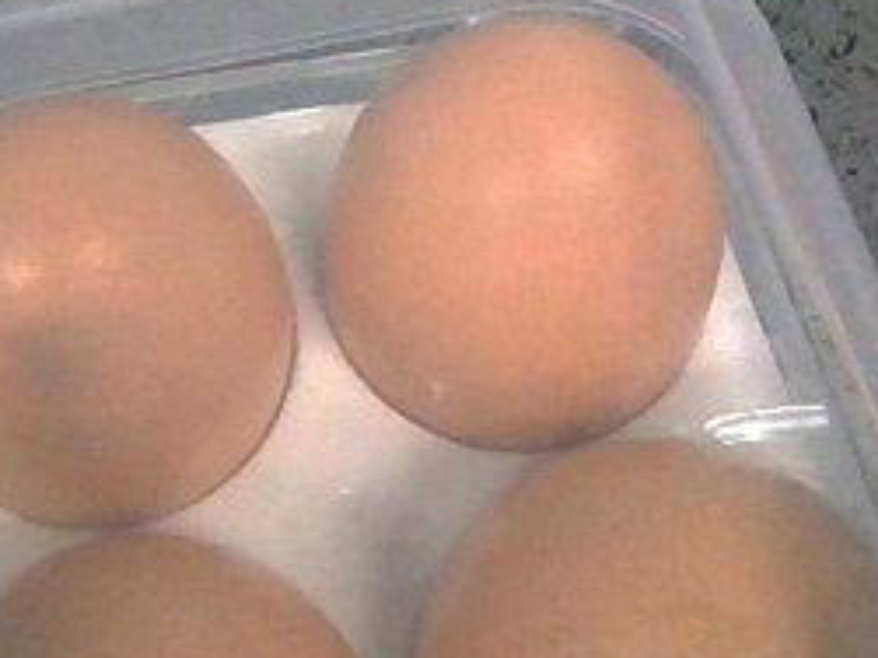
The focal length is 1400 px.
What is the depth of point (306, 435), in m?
0.140
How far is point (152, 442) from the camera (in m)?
0.119
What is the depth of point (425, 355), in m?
0.135
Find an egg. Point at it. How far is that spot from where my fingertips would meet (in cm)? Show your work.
Where the fingertips would meet: pixel (417, 431), depth: about 10.2 cm
Egg: pixel (526, 201), depth: about 13.0 cm
Forward = object depth - fingertip depth = 13.0 - 10.2 = 2.8 cm
Right of the fingertips: about 1.3 cm
Down from the fingertips: about -1.5 cm
Total distance = sqrt(forward^2 + right^2 + down^2) = sqrt(2.8^2 + 1.3^2 + (-1.5)^2) = 3.4 cm
